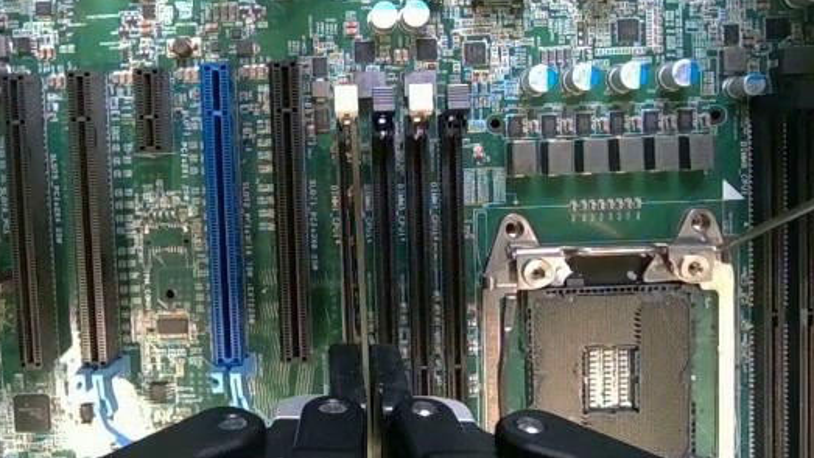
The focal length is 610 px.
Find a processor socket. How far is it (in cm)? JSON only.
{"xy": [606, 348], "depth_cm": 18.8}
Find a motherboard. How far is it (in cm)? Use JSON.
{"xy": [179, 279], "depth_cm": 19.5}
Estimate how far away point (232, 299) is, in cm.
18.5
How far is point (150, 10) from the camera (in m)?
0.191
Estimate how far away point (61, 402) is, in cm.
19.8
